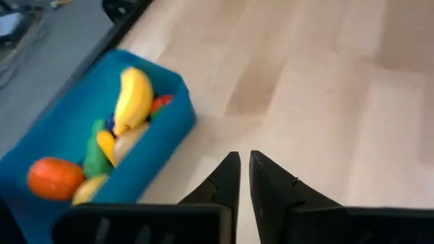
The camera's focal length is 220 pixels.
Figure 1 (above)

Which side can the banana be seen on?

left

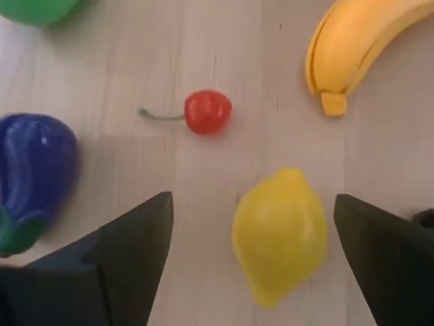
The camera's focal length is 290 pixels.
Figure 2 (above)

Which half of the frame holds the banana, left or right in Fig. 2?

right

